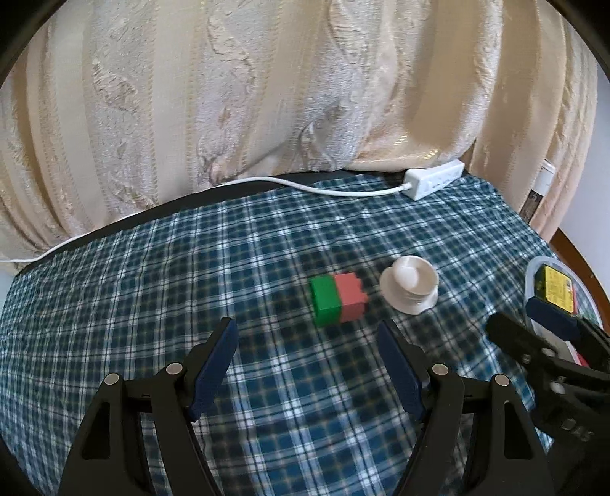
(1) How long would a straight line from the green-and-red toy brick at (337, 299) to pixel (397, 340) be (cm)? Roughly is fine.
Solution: 9 centimetres
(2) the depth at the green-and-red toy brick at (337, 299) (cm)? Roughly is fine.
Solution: 18 centimetres
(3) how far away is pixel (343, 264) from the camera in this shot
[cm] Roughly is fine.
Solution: 25 centimetres
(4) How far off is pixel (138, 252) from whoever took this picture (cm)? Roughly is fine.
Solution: 27 centimetres
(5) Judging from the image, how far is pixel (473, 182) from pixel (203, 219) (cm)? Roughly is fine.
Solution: 50 centimetres
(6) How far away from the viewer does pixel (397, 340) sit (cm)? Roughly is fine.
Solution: 9 centimetres
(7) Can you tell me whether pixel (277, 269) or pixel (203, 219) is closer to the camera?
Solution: pixel (277, 269)
